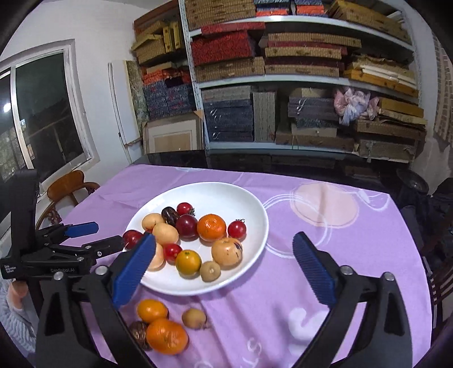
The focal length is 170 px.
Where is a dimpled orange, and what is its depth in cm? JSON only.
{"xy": [211, 227], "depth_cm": 25.8}
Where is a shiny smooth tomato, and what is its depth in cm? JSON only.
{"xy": [236, 228], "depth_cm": 26.0}
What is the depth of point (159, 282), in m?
0.211
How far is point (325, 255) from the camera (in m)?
0.077
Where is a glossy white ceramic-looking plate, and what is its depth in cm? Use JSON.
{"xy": [256, 204], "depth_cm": 30.3}
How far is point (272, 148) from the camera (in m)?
1.289
